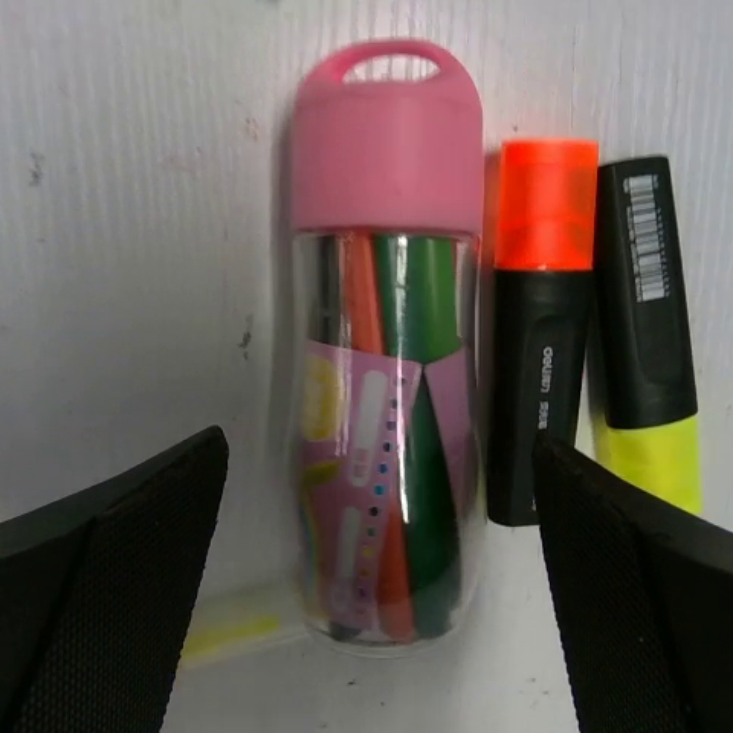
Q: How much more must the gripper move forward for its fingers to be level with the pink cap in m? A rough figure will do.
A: 0.03 meters
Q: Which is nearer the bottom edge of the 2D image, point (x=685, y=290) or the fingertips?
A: the fingertips
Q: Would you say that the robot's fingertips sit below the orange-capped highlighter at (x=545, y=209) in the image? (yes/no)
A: yes
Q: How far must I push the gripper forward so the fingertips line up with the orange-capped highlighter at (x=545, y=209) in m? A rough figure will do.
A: 0.05 meters
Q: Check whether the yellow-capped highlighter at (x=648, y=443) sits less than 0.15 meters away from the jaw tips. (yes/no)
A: yes
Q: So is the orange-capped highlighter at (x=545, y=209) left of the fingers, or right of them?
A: right
